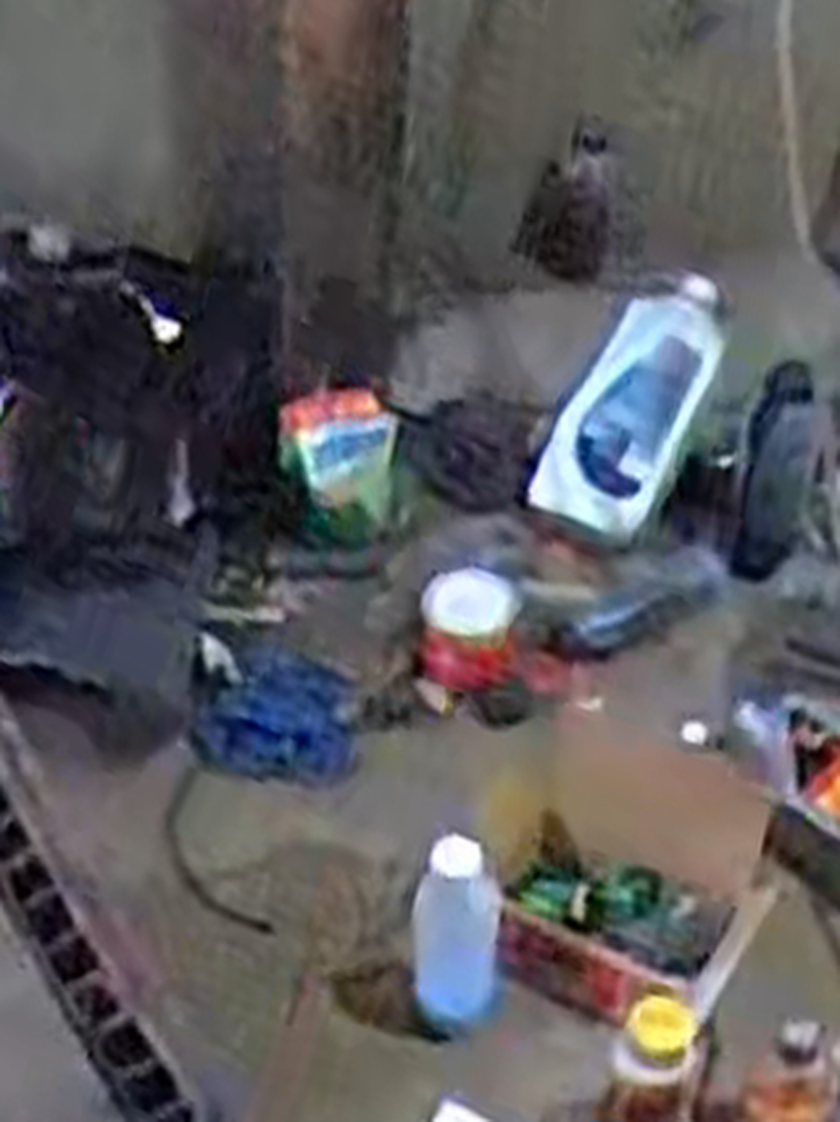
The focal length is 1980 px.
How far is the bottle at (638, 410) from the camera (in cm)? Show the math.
Opposite edges: (695, 275), (576, 534)
Actual span ≈ 24.5 cm
Apparent span = √((695 − 576)² + (534 − 275)²) = 285 px
Distance = focal length × actual span ÷ apparent span = 1980 × 24.5 ÷ 285 = 170.2 cm
